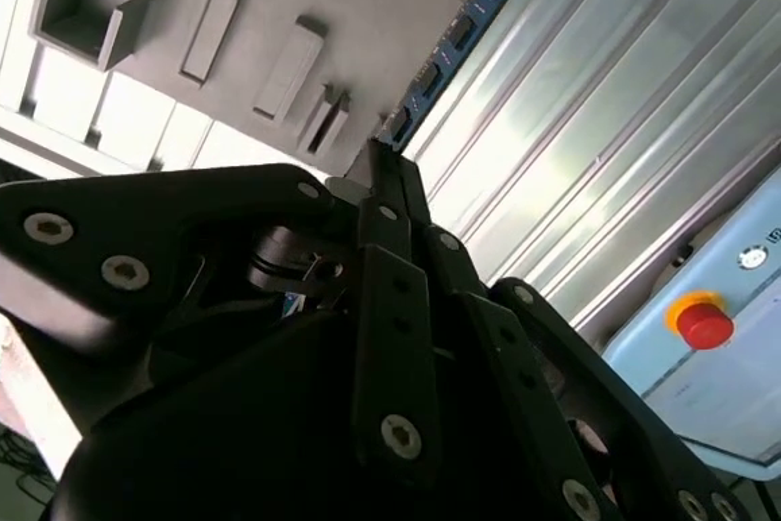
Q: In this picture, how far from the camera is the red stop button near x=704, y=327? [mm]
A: 324 mm
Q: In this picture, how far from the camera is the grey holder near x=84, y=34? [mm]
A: 264 mm
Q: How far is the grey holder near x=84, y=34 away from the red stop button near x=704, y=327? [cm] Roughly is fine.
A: 39 cm
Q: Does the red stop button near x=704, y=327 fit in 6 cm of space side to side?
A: yes
